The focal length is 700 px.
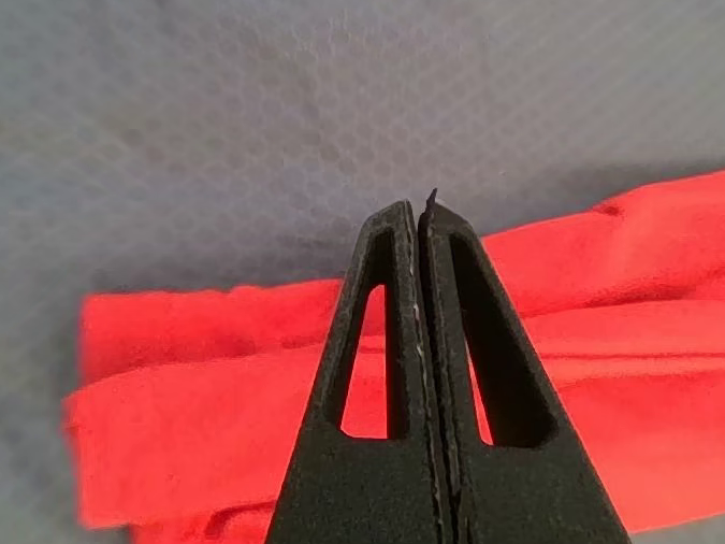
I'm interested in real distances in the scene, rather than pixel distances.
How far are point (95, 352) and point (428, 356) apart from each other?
0.13 metres

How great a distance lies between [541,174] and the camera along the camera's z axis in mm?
267

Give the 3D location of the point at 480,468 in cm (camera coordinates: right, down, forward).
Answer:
(1.3, 2.2, 8.0)

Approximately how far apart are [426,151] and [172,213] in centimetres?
9.2

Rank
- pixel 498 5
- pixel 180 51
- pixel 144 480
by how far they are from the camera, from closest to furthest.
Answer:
pixel 144 480, pixel 180 51, pixel 498 5

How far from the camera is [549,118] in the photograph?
0.27m

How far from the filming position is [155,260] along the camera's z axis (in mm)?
214

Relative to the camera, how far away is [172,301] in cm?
20.1

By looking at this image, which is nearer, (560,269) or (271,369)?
(271,369)

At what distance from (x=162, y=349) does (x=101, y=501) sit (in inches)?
1.66

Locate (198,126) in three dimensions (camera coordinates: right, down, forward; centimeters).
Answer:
(-5.2, -4.6, 21.9)

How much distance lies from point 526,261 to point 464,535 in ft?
0.58

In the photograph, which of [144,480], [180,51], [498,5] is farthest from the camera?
[498,5]

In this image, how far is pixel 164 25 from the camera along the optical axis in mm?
214

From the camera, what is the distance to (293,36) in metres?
0.23

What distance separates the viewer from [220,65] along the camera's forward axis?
8.70 inches

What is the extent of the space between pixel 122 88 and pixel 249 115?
40mm

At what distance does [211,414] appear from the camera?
18.3 cm

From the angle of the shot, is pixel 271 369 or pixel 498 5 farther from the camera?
pixel 498 5

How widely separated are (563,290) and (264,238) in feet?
0.34

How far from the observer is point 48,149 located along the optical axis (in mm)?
202

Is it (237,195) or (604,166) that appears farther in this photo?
(604,166)

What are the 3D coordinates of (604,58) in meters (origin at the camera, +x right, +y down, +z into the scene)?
(0.097, -0.086, 0.279)
